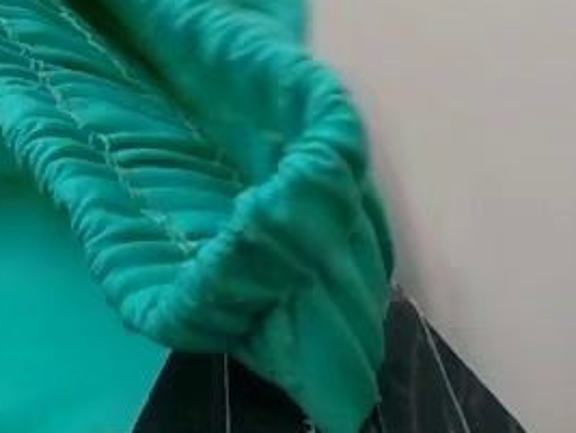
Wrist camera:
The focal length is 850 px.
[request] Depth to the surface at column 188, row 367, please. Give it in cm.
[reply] 6.7 cm
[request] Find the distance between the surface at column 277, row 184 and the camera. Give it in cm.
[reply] 6.3 cm
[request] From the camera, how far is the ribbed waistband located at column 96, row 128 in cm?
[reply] 7.7 cm
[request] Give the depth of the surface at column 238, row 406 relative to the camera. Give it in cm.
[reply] 6.5 cm
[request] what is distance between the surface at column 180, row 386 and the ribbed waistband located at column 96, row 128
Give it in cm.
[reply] 2.6 cm
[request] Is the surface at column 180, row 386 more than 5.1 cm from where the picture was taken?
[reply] yes
